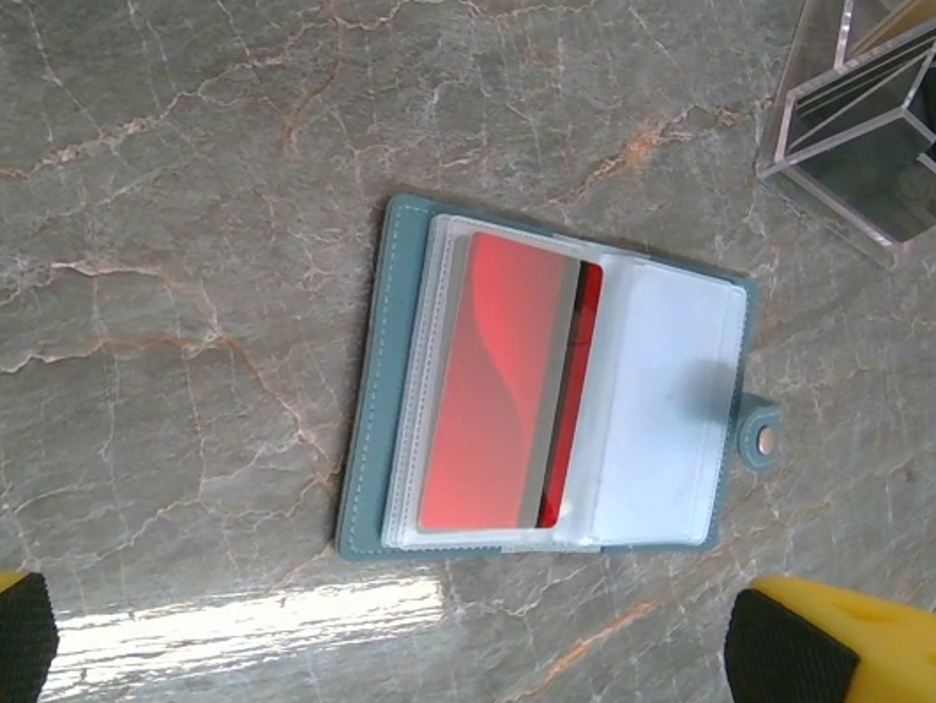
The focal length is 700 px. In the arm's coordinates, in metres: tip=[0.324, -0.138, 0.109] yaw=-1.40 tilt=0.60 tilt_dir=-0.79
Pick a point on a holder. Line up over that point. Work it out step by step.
Holder: at (369, 387)
Going straight down, the gripper lands at: (207, 446)
Gap right in the image ≈ 0.043 m
Gap up in the image ≈ 0.013 m
Image right, in the arm's axes = (cos(yaw), sin(yaw)) = (cos(-1.40), sin(-1.40)) = (0.170, -0.985)
Image up, in the arm's axes = (-sin(yaw), cos(yaw)) = (0.985, 0.170)
Move = gap right * image right + gap up * image up = 0.043 * (0.170, -0.985) + 0.013 * (0.985, 0.170) = (0.020, -0.040) m
New position = tip + move = (0.324, -0.138) + (0.020, -0.040) = (0.344, -0.178) m
Distance to move = sqrt(0.020^2 + (-0.040)^2) = 0.045 m
Lined up already (within 0.02 m)? 0.045 >= 0.02, so no
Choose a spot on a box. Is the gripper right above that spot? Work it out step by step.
Box: at (868, 101)
Going straight down, the gripper lands at: (207, 446)
Gap right in the image ≈ 0.218 m
Gap up in the image ≈ 0.098 m
Image right, in the arm's axes = (cos(yaw), sin(yaw)) = (cos(-1.40), sin(-1.40)) = (0.170, -0.985)
Image up, in the arm's axes = (-sin(yaw), cos(yaw)) = (0.985, 0.170)
Move = gap right * image right + gap up * image up = 0.218 * (0.170, -0.985) + 0.098 * (0.985, 0.170) = (0.134, -0.198) m
New position = tip + move = (0.324, -0.138) + (0.134, -0.198) = (0.458, -0.336) m
Distance to move = sqrt(0.134^2 + (-0.198)^2) = 0.239 m
Lined up (within 0.02 m)? 0.239 >= 0.02, so no
